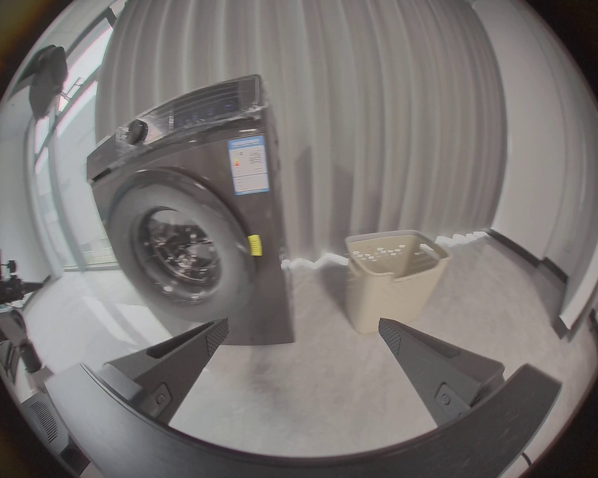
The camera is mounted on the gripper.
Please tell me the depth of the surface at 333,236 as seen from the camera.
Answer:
1.02 m
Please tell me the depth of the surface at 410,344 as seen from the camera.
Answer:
0.07 m
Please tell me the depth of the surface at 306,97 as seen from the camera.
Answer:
0.61 m
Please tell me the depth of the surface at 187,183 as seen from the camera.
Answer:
0.29 m
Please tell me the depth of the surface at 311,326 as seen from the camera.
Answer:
0.66 m
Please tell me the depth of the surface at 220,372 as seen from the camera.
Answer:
0.48 m
